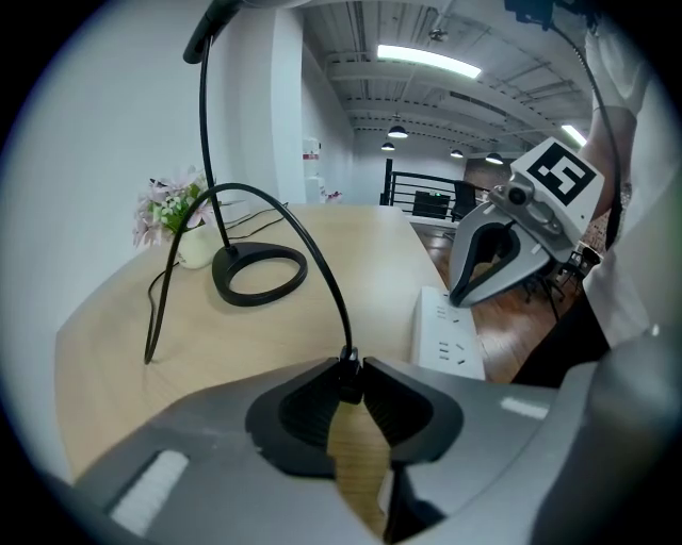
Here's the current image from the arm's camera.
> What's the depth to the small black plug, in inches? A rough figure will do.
About 4 inches
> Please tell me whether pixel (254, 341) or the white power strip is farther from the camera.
Pixel (254, 341)
